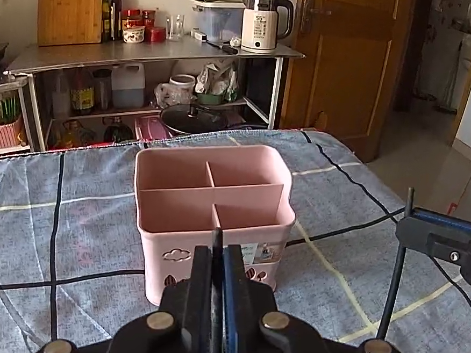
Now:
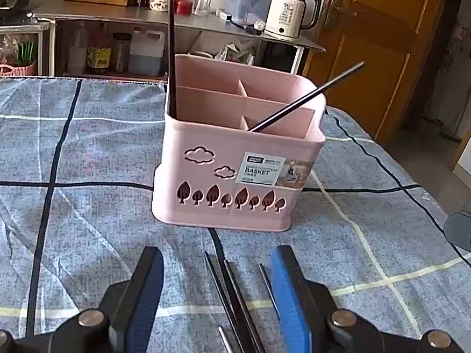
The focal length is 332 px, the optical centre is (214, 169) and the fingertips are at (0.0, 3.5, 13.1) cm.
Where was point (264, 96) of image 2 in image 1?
[232, 180]
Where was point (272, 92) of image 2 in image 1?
[241, 165]
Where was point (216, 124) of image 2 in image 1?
[185, 228]
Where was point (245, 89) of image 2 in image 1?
[213, 175]
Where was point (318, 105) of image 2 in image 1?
[286, 175]
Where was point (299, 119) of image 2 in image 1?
[269, 196]
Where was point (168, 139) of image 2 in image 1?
[145, 246]
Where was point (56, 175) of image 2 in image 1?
[56, 273]
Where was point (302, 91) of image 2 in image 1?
[271, 161]
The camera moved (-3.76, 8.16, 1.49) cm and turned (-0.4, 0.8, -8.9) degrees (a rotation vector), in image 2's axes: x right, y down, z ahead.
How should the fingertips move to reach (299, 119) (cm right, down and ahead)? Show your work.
In image 1: (269, 196)
Lens distortion: small
Without the rotation = (269, 196) rotated by (0.4, -0.8, 8.9) degrees = (260, 201)
Shift in y = 201 - 119 = 82 px
Pixels from centre = 201 - 169 = 32 px
Depth = (focal length · move down - pixels from centre · move ahead) / shift = (332 · 8.16 - 32 · 1.49) / 82 = (2709.12 - 47.68) / 82 = 2661.44 / 82 = 32.5 cm
Right of the camera ≈ 8.5 cm
Down from the camera ≈ -5.1 cm
Offset = (right, down, depth) - fingertips = (8.5, -5.1, 32.5) - (0.0, 3.5, 13.1) = (8.5, -8.6, 19.4) cm
Between the fingers? no
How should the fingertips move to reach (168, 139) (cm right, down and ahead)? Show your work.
In image 1: (145, 246)
Lens distortion: small
Without the rotation = (145, 246) rotated by (0.4, -0.8, 8.9) degrees = (129, 232)
Shift in y = 232 - 139 = 93 px
Pixels from centre = 232 - 169 = 63 px
Depth = (focal length · move down - pixels from centre · move ahead) / shift = (332 · 8.16 - 63 · 1.49) / 93 = (2709.12 - 93.87) / 93 = 2615.25 / 93 = 28.1 cm
Right of the camera = (x - centre x) · depth / focal length = (168 - 214) · 28.1 / 332 = -3.9 cm
Down from the camera = (y - centre y) · depth / focal length = (139 - 169) · 28.1 / 332 = -2.5 cm
Offset = (right, down, depth) - fingertips = (-3.9, -2.5, 28.1) - (0.0, 3.5, 13.1) = (-3.9, -6.0, 15.0) cm
Between the fingers? no
